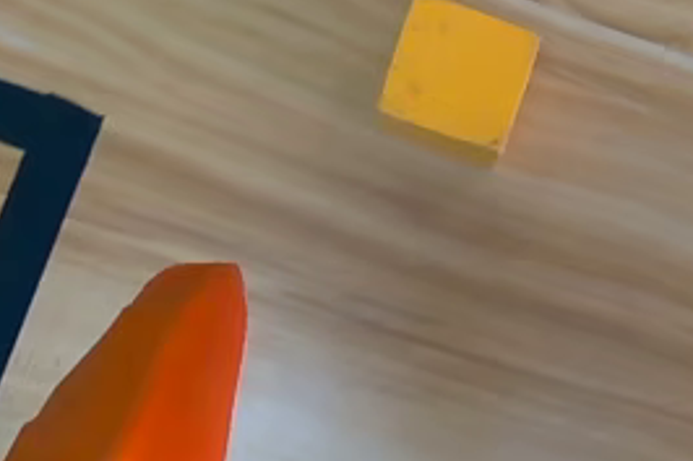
Query: Would the yellow cube at [459, 74] go between two walls 2.3 inches apart? Write 1 for yes and 0 for no.
Result: 1
Query: Tell me how far into the scene the yellow cube at [459, 74] sits, measured from the camera. Answer in inches.
Result: 12.0
